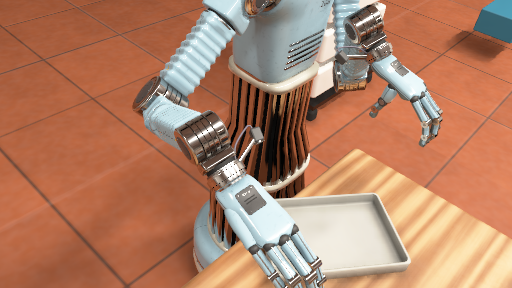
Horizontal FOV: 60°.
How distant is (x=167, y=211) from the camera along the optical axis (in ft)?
6.828

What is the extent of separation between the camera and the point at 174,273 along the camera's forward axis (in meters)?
1.834

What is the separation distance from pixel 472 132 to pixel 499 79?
838 mm

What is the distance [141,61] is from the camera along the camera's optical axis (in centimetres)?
307.6

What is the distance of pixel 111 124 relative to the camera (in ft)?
8.296

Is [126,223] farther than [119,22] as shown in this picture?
No

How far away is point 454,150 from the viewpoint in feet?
8.624

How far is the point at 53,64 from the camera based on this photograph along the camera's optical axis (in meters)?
2.948

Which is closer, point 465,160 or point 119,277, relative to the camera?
point 119,277

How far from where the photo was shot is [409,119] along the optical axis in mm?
2831

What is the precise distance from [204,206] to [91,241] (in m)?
0.537

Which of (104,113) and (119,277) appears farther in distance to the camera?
(104,113)

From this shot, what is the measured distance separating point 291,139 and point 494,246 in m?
0.622

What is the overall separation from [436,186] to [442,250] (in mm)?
1411

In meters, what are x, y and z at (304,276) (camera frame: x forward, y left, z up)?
(0.628, -0.069, -0.189)

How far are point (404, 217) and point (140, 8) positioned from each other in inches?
126.12

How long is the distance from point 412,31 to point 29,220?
330.8 cm

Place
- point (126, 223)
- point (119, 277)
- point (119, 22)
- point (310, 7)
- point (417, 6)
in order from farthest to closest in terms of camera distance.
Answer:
point (417, 6)
point (119, 22)
point (126, 223)
point (119, 277)
point (310, 7)

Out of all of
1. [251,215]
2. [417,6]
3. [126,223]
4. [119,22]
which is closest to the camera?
[251,215]

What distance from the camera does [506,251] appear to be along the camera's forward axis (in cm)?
108.1

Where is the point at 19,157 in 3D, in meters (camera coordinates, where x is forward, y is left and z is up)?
(2.264, 1.215, -0.069)

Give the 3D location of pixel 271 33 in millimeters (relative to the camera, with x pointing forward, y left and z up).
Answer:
(1088, -38, 273)

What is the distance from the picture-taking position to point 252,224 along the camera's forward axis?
646 millimetres
